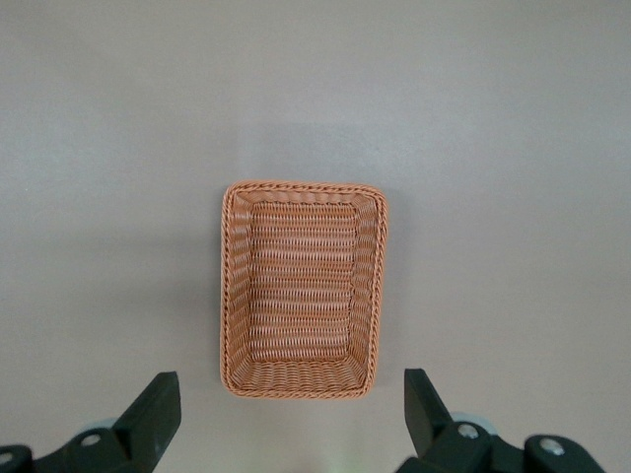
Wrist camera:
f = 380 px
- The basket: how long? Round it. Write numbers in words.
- thirteen inches
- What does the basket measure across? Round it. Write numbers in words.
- ten inches
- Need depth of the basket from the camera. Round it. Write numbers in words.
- twenty-five inches
